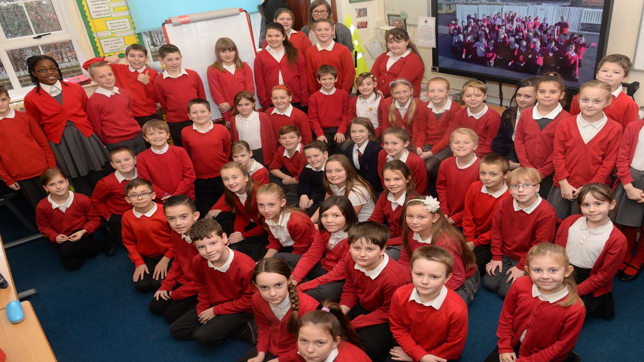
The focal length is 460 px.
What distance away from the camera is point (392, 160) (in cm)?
311

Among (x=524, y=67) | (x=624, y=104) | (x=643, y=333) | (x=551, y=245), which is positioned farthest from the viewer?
(x=524, y=67)

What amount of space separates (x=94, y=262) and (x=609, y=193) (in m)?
3.63

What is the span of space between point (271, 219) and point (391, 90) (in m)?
1.62

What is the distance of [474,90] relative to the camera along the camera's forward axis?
3421 mm

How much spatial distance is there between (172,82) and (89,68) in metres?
0.67

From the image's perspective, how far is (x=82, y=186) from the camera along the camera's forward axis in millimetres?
3996

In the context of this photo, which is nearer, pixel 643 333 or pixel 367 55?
pixel 643 333

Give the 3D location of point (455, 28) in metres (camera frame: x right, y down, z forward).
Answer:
(1.31, -1.49, 4.39)

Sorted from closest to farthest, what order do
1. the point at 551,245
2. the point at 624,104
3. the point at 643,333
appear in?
the point at 551,245, the point at 643,333, the point at 624,104

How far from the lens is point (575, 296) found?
1.93 metres

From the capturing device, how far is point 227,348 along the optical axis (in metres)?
2.71

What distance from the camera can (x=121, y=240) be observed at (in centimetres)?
371

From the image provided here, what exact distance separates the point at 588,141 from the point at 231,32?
135 inches

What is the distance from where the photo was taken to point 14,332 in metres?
2.07

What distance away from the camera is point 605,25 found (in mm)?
3237

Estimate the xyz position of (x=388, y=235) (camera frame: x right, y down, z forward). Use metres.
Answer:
(0.34, 0.28, 2.35)

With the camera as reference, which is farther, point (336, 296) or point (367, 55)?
point (367, 55)

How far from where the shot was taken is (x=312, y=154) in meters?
3.38

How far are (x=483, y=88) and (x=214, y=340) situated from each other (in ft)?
8.49

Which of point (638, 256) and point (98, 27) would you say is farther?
point (98, 27)

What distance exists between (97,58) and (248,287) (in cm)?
276

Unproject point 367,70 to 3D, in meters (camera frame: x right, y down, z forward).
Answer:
(0.57, -1.36, 5.60)
